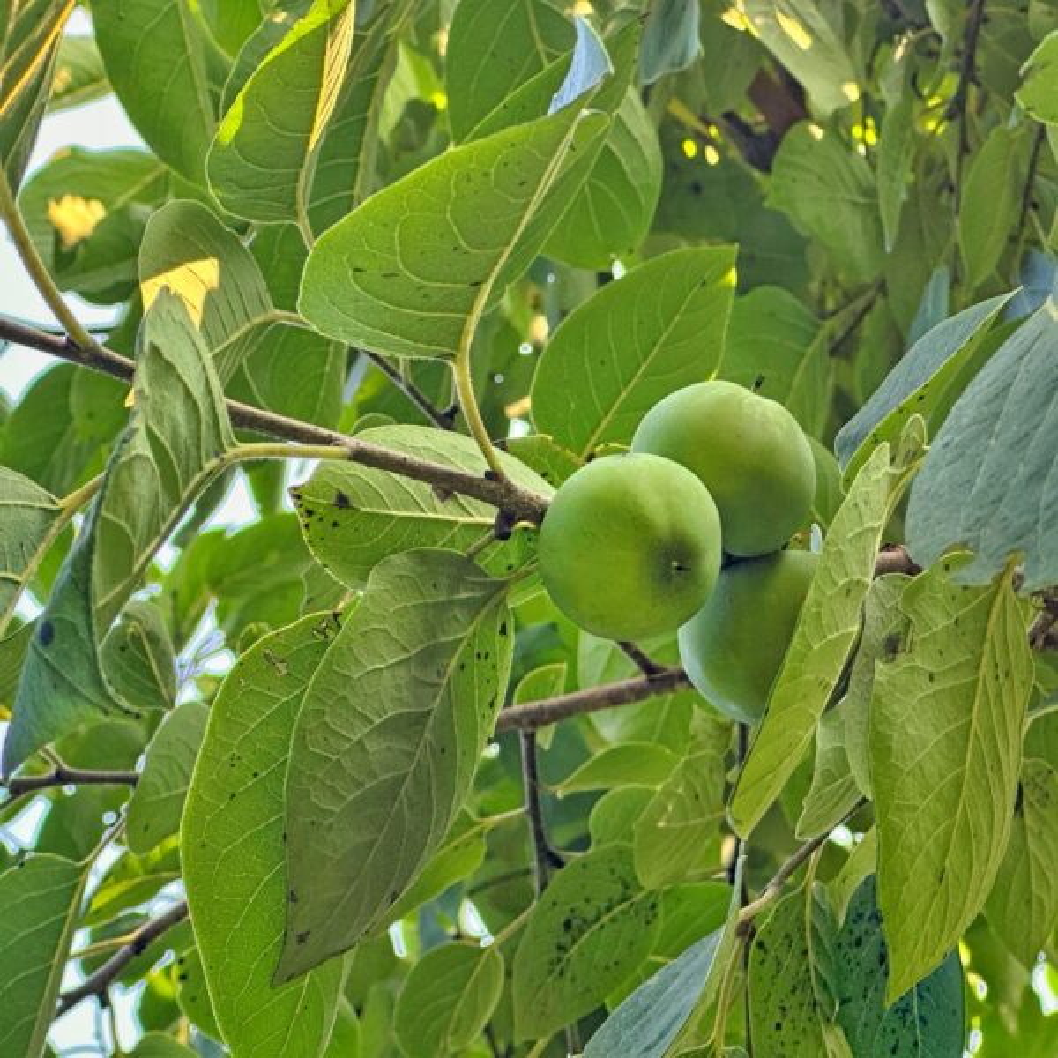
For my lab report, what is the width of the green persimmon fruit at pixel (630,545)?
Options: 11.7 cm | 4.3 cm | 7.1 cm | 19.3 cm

4.3 cm

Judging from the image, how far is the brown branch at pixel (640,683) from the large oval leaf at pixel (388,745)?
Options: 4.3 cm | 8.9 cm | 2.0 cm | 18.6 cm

18.6 cm

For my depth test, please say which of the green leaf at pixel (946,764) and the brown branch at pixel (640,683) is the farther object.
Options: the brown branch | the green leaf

the brown branch

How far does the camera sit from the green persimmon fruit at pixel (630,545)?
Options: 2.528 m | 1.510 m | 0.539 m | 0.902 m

0.539 m

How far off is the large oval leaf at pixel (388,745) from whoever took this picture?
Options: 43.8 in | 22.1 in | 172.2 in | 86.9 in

22.1 in

